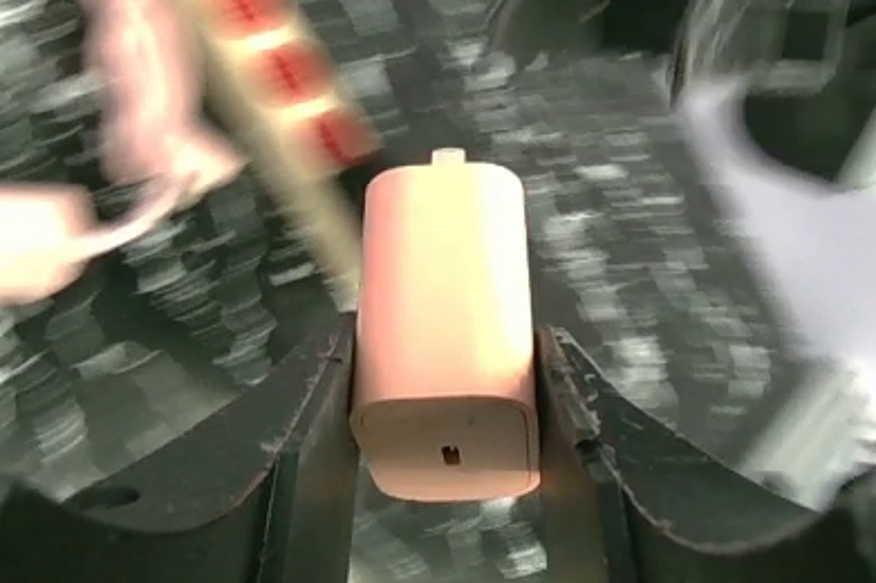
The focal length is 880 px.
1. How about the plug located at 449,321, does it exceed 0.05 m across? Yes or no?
no
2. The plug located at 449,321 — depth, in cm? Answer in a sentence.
The plug located at 449,321 appears at a camera distance of 12.8 cm.
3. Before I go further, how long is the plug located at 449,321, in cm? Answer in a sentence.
The estimated length of the plug located at 449,321 is 5.9 cm.
